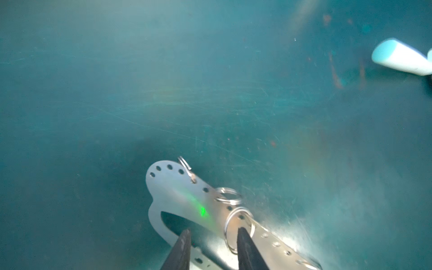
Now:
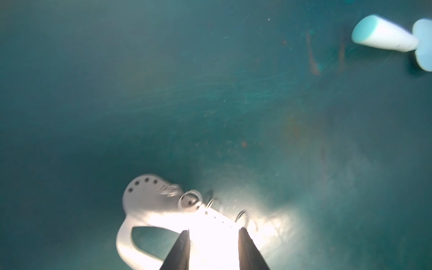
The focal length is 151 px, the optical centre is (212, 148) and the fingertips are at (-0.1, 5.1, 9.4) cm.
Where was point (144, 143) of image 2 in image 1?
[180, 132]
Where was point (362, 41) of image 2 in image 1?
[382, 61]
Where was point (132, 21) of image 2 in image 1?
[177, 32]
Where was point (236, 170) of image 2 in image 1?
[265, 167]
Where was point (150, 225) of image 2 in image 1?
[177, 214]
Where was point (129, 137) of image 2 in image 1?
[167, 126]
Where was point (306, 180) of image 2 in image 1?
[334, 185]
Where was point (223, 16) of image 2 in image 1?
[255, 34]
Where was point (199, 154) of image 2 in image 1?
[230, 148]
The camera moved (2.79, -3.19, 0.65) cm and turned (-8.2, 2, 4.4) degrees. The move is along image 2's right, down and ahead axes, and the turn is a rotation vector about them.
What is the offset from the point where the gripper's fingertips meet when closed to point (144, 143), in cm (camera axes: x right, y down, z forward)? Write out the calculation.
Same point in image 1: (180, 132)
Lens distortion: small
Corrected for the turn = (180, 132) rotated by (8.2, -2, -4.4) degrees = (172, 112)
Parallax in y = 112 − 143 = -31 px
Pixels from centre = 112 − 148 = -36 px
Depth = (focal length × move down − pixels from centre × move ahead) / parallax = (151 × (-3.19) − (-36) × 0.65) / (-31) = (-481.69 − (-23.4)) / (-31) = -458.29 / (-31) = 14.8 cm
Right of the camera = (x − centre x) × depth / focal length = (144 − 212) × 14.8 / 151 = -6.7 cm
Down from the camera = (y − centre y) × depth / focal length = (143 − 148) × 14.8 / 151 = -0.5 cm
From the fingertips = (right, down, depth) − fingertips = (-6.7, -0.5, 14.8) − (-0.1, 5.1, 9.4) = (-6.6, -5.6, 5.4) cm
Would closing now pinch that exact spot? no
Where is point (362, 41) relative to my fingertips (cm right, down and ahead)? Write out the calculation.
Same point in image 1: (382, 61)
Lens distortion: small
Corrected for the turn = (382, 61) rotated by (8.2, -2, -4.4) degrees = (379, 20)
Parallax in y = 20 − 41 = -21 px
Pixels from centre = 20 − 148 = -128 px
Depth = (focal length × move down − pixels from centre × move ahead) / parallax = (151 × (-3.19) − (-128) × 0.65) / (-21) = (-481.69 − (-83.2)) / (-21) = -398.49 / (-21) = 19.0 cm
Right of the camera ≈ 18.8 cm
Down from the camera ≈ -12.7 cm
From the fingertips = (right, down, depth) − fingertips = (18.8, -12.7, 19.0) − (-0.1, 5.1, 9.4) = (18.9, -17.8, 9.6) cm
Would closing now pinch that exact spot? no
